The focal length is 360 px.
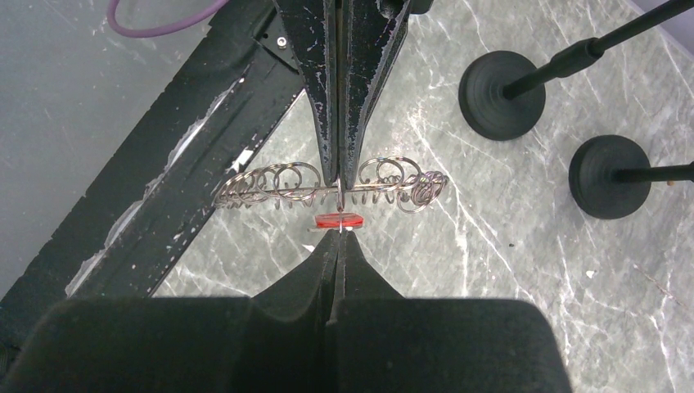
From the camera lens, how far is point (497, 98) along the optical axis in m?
0.427

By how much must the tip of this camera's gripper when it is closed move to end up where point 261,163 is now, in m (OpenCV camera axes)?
(-0.099, -0.055, 0.257)

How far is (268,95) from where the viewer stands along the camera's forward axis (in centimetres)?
40.4

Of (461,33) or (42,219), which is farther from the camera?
(461,33)

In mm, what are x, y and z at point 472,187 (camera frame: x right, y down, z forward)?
(148, -9, 441)

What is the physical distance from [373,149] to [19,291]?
409mm

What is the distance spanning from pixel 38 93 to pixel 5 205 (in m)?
0.122

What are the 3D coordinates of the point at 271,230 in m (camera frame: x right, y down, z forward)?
(-0.094, 0.041, 0.408)

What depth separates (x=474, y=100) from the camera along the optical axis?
426 millimetres

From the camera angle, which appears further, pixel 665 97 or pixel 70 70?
pixel 665 97

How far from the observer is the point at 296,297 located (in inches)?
3.11

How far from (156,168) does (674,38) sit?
27.09 inches

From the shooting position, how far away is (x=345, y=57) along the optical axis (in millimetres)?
114

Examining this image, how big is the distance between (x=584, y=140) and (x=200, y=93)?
0.481m

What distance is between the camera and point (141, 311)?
0.033 meters

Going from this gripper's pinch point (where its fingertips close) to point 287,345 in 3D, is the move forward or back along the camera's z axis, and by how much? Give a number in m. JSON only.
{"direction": "back", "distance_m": 0.102}

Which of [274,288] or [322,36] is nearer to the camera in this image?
[274,288]

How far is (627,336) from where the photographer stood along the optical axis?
1.544 ft

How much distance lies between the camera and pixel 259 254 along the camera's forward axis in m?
0.406

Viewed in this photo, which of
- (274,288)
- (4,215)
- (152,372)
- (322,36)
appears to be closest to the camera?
(152,372)

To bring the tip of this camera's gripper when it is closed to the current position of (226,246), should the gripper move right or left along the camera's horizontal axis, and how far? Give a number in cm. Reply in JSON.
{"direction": "left", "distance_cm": 13.8}

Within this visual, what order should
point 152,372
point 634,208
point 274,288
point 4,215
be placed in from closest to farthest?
point 152,372, point 274,288, point 4,215, point 634,208

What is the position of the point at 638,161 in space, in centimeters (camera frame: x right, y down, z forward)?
(36.7, -4.3, 45.2)

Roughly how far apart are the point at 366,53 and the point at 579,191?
1.453 feet

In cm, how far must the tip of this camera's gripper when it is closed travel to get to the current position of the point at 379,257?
28.3

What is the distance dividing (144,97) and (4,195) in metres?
0.173

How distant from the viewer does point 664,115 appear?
1.568 feet
